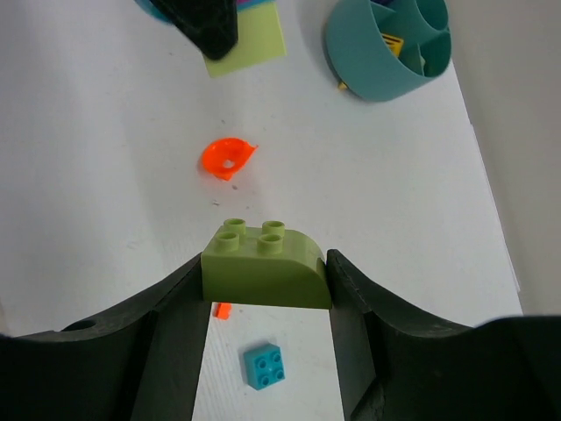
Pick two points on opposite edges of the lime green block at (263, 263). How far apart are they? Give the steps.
Physical span ≈ 4.5 cm
Edge pixels: (200, 260), (324, 266)
Apparent span = sqrt((324 - 200)^2 + (266 - 260)^2) = 124 px
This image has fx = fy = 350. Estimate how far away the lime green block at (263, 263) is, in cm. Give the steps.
Distance = focal length * physical span / apparent span = 350 * 4.5 / 124 = 12.7 cm
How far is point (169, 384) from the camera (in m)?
0.089
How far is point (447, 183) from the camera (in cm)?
55.8
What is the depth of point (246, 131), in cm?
37.3
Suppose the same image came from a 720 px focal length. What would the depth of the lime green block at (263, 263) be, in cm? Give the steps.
Distance = focal length * physical span / apparent span = 720 * 4.5 / 124 = 26.1 cm
